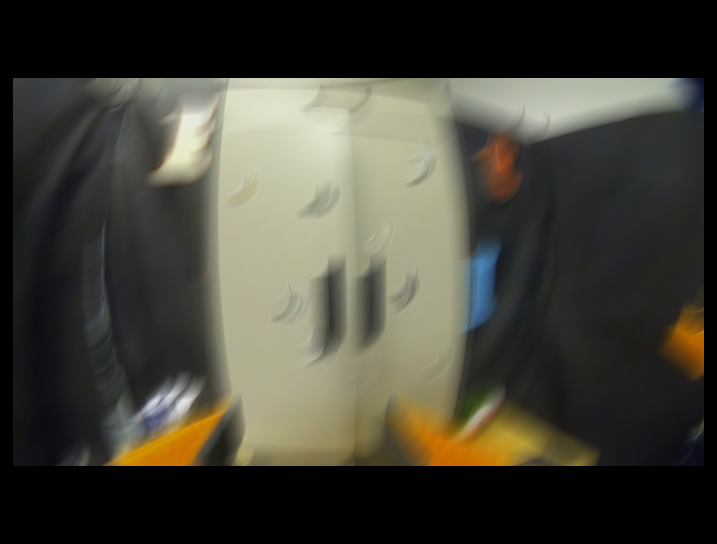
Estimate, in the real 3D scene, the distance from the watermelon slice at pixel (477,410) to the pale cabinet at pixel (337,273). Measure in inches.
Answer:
25
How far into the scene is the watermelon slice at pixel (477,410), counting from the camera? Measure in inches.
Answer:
28
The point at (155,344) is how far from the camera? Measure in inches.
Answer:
29
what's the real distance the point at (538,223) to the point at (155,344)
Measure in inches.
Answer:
58
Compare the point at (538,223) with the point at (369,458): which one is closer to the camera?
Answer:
point at (369,458)
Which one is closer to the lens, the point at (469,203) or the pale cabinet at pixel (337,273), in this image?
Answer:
pale cabinet at pixel (337,273)
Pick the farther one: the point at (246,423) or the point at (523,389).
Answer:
point at (523,389)
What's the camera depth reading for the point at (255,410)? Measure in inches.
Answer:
18
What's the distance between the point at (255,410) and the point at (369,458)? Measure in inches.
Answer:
16
